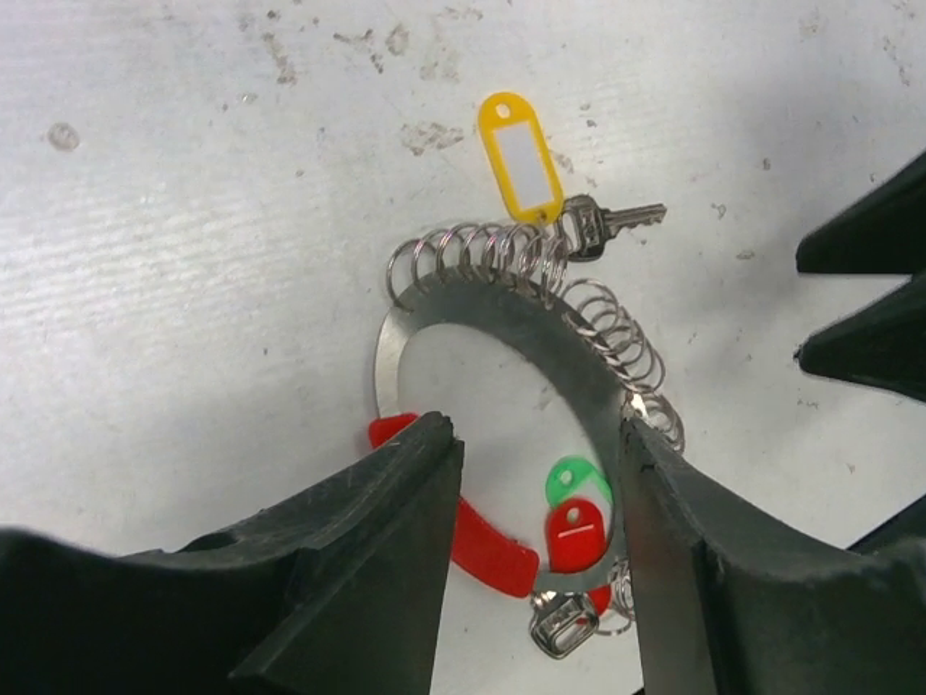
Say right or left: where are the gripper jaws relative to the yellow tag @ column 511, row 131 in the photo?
right

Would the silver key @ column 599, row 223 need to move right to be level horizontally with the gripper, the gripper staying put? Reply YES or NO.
NO

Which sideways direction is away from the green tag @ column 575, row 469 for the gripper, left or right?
left

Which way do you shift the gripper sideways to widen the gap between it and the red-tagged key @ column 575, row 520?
left

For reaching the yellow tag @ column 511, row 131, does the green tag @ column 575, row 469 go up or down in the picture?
up

